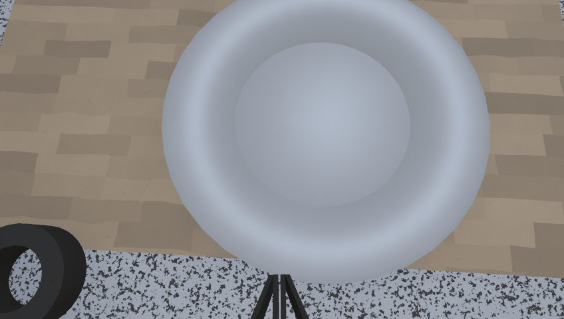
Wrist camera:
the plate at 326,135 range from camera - 20 cm
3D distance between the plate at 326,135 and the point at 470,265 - 11 cm
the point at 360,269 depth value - 17 cm
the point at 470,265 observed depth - 18 cm
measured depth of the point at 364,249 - 17 cm
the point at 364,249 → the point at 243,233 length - 6 cm
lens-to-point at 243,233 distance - 17 cm
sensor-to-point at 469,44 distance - 21 cm
